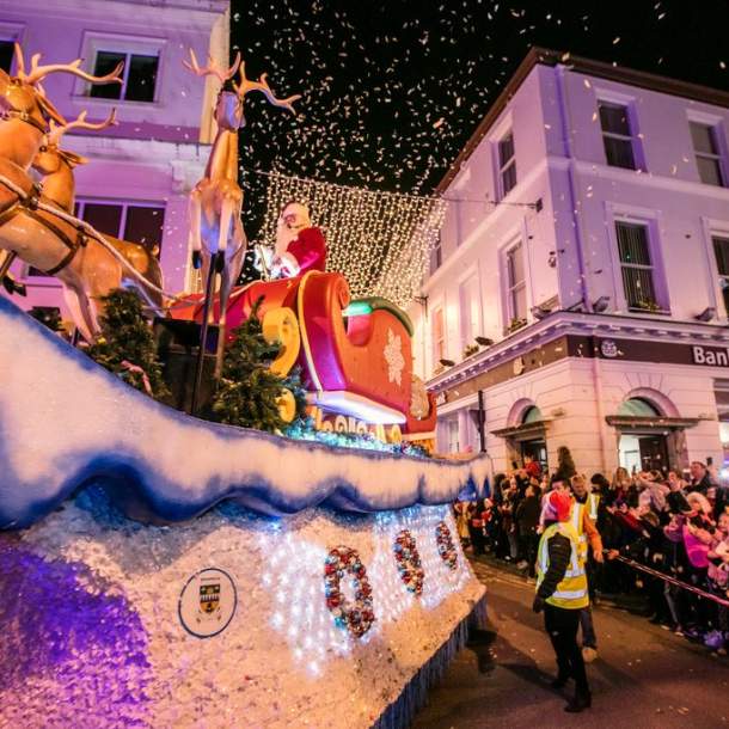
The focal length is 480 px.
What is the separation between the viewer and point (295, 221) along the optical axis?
5.73 m

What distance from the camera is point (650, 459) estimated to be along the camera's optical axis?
1258cm

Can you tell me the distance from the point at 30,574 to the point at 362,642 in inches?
81.7

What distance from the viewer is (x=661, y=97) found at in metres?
15.0

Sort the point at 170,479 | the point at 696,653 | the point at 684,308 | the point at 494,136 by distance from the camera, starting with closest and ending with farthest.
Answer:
the point at 170,479
the point at 696,653
the point at 684,308
the point at 494,136

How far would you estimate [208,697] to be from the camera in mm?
2125

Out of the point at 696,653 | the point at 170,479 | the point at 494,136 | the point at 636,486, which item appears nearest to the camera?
the point at 170,479

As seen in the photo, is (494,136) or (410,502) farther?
(494,136)

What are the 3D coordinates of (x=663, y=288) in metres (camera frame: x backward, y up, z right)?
(-13.41, 2.11, 8.32)

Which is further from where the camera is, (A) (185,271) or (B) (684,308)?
(B) (684,308)

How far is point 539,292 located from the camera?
1348 centimetres

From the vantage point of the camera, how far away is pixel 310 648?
267cm

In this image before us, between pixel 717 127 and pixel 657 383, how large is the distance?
31.1 ft

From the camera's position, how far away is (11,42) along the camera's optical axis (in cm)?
1041

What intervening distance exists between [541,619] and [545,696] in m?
2.46

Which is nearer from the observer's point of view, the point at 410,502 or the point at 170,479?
the point at 170,479

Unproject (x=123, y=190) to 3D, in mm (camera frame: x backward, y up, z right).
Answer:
(-10031, 3616, -5007)

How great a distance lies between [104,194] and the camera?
995 cm

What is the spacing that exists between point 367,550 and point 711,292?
14539 millimetres

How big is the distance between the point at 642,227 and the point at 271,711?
1561 centimetres

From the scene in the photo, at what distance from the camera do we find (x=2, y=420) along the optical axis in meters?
1.26

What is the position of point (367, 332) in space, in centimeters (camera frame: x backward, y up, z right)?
(-482, 32, 3)

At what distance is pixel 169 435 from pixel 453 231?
19676 mm
